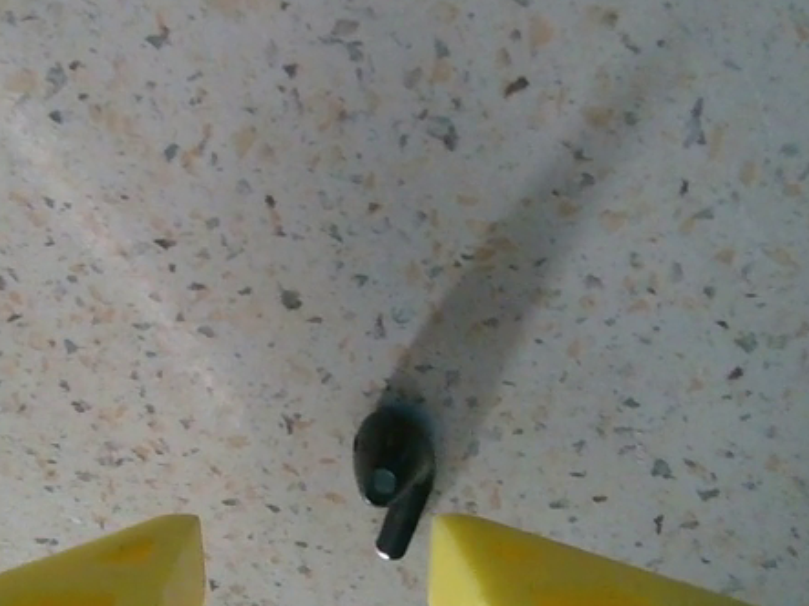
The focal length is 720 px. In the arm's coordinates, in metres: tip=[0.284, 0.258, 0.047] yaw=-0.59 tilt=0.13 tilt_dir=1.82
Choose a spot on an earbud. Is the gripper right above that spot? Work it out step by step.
Earbud: at (391, 468)
Going straight down, the gripper lands at: (333, 404)
Error right in the image ≈ 0.010 m
Error up in the image ≈ -0.003 m
Image right, in the arm's axes = (cos(yaw), sin(yaw)) = (cos(-0.59), sin(-0.59)) = (0.831, -0.556)
Image up, in the arm's axes = (-sin(yaw), cos(yaw)) = (0.556, 0.831)
Move = error right * image right + error up * image up = 0.010 * (0.831, -0.556) + (-0.003) * (0.556, 0.831) = (0.007, -0.008) m
New position = tip + move = (0.284, 0.258) + (0.007, -0.008) = (0.291, 0.250) m
Distance to move = sqrt(0.007^2 + (-0.008)^2) = 0.011 m
Lined up (within 0.02 m)? 0.011 < 0.02, so yes
